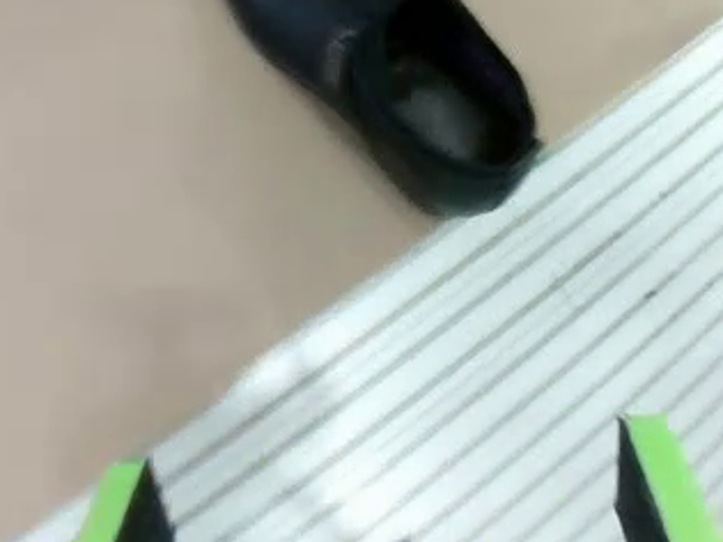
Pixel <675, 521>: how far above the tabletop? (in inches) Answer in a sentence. Relative to the tabletop, the height of pixel <675, 521> is 15 inches.
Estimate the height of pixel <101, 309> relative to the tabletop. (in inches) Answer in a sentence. Measured up from the tabletop, pixel <101, 309> is at 0 inches.
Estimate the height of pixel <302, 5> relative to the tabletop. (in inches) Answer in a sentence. Pixel <302, 5> is 2 inches above the tabletop.
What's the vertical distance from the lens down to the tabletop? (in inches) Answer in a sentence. The lens's height over the tabletop is 19 inches.
